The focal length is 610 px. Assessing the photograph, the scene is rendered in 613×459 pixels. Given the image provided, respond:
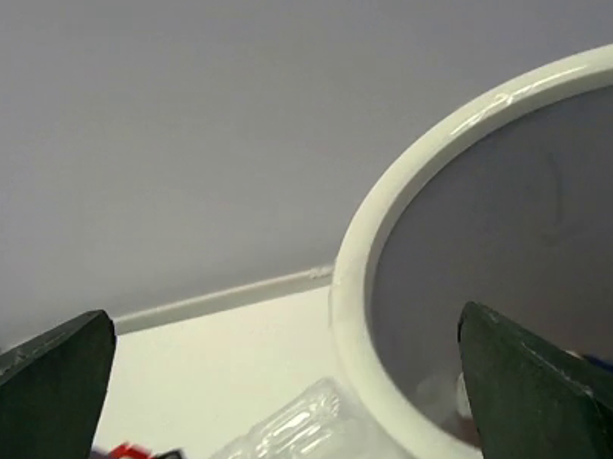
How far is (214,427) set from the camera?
645 millimetres

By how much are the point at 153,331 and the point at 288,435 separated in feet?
1.026

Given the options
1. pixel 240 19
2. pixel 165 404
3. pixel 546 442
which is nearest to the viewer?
pixel 546 442

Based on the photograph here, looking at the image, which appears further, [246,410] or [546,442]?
[246,410]

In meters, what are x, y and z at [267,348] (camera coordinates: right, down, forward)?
(-0.045, 0.138, 0.696)

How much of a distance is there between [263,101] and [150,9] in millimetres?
132

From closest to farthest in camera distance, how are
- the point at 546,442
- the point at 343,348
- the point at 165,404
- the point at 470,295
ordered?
1. the point at 546,442
2. the point at 343,348
3. the point at 470,295
4. the point at 165,404

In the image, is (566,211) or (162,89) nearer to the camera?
(566,211)

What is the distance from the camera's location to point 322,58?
55.6cm

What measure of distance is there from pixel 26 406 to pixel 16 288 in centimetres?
86.5

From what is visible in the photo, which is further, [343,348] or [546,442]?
[343,348]

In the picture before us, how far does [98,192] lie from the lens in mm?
716

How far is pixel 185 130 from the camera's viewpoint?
63.5 cm

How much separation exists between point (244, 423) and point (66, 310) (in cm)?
40.6

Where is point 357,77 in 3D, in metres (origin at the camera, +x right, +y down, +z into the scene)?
(0.047, -0.141, 0.563)

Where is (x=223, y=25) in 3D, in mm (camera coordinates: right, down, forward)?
(-75, -185, 549)

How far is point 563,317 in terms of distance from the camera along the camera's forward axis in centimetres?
37.1

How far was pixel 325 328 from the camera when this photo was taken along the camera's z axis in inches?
26.57

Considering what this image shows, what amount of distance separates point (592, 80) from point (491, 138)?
0.189 feet

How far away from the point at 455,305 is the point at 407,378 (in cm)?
6.9

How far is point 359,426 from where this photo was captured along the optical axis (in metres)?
0.556

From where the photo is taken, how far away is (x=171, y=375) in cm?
74.1

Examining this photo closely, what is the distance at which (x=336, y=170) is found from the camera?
0.641 meters
